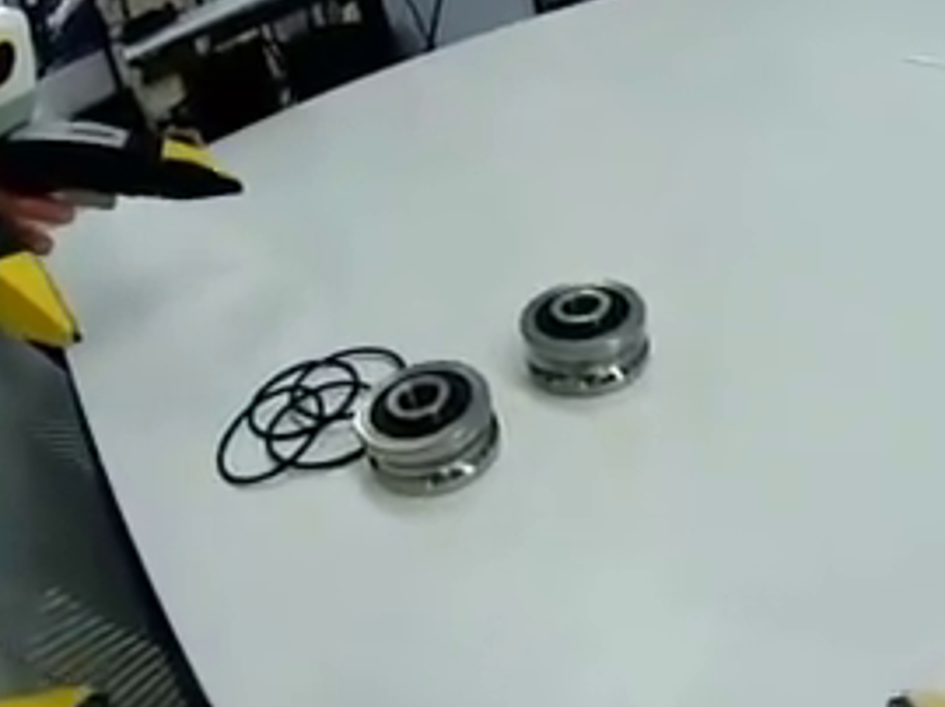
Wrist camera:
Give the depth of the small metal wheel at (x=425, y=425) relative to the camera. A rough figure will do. approx. 0.21 m
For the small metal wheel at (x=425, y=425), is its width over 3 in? no
